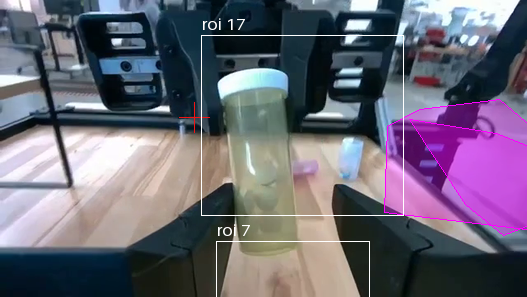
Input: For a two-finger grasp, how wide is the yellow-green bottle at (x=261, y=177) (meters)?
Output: 0.022m.
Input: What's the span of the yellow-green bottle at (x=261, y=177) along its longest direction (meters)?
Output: 0.066m.
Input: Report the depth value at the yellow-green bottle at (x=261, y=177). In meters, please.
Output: 0.095m.
